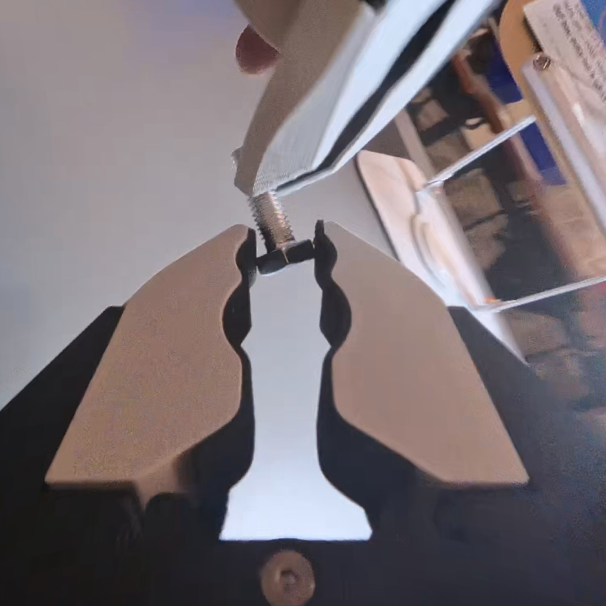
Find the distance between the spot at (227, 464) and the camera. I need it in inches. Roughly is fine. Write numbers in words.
Three inches

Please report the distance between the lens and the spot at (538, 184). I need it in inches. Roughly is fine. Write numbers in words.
Sixty inches

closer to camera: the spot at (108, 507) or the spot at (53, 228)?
The spot at (108, 507)

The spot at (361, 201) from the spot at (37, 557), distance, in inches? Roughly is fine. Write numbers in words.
Fourteen inches

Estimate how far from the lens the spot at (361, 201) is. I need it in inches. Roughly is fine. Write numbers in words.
Fifteen inches

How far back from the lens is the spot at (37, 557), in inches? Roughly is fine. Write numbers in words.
Two inches

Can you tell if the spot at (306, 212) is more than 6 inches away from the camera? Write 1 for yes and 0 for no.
1

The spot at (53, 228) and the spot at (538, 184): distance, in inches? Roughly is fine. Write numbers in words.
Sixty-five inches

